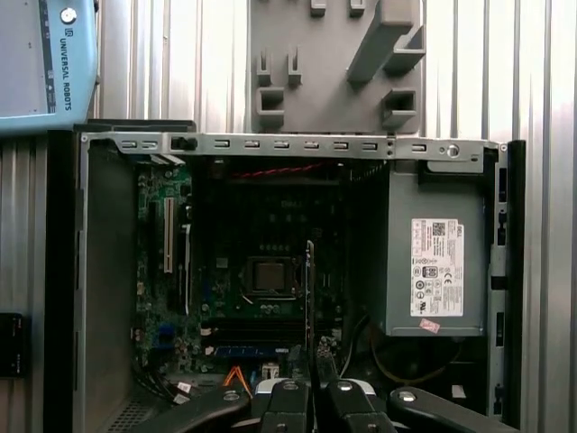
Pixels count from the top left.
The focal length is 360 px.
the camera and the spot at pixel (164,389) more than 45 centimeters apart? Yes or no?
no
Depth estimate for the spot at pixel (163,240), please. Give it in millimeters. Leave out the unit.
412
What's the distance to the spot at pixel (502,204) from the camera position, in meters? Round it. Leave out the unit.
0.27
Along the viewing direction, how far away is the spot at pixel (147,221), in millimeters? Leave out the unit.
414
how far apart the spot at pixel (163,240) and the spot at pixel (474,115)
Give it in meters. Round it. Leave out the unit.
0.41
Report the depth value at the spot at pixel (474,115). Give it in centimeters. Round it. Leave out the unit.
44
